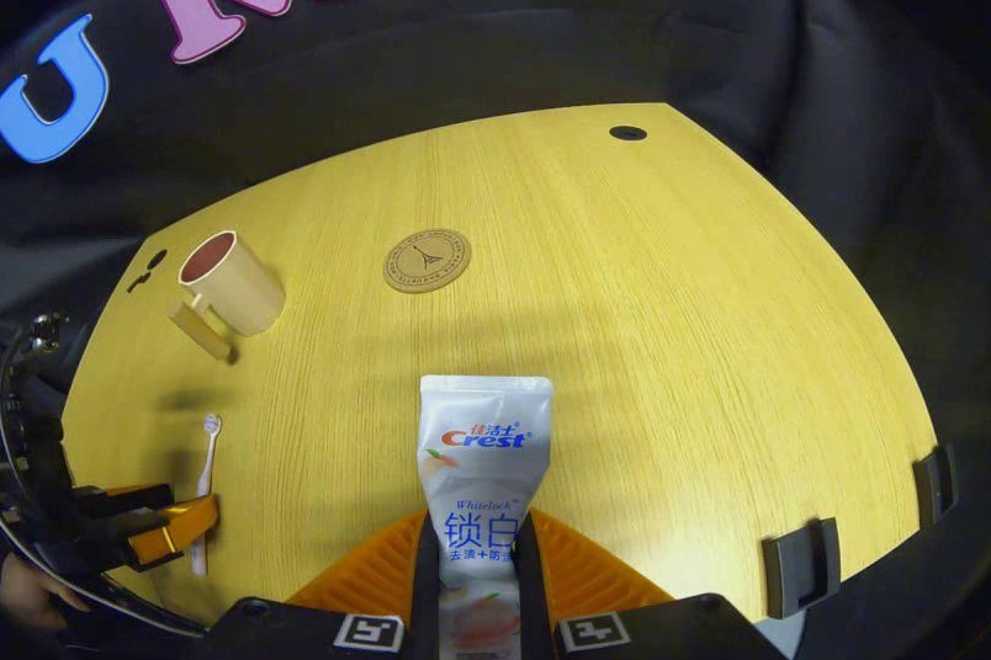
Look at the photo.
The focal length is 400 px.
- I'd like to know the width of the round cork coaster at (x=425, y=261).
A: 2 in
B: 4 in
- B: 4 in
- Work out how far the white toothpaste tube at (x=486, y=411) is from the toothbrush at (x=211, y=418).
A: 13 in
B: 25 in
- A: 13 in
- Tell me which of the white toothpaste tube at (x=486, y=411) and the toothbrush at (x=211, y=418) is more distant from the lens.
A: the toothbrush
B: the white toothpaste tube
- A: the toothbrush
